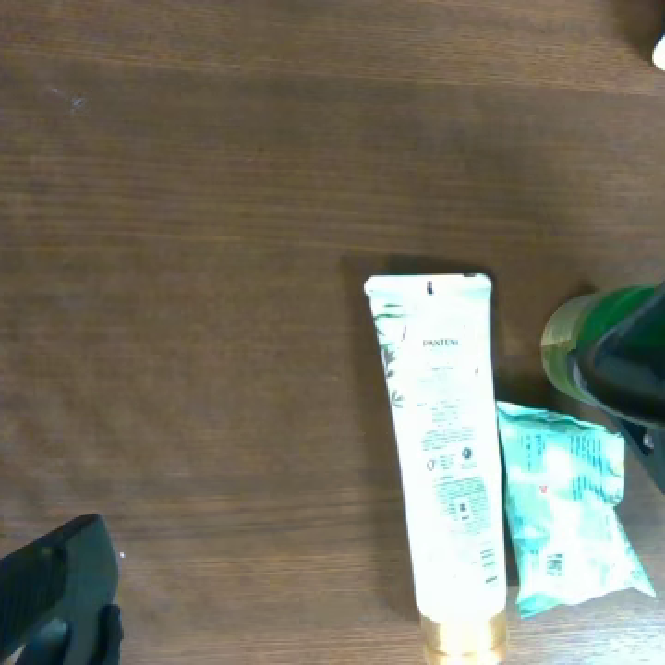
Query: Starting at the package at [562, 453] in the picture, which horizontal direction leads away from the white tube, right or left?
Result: right
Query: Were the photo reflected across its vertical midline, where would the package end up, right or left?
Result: left
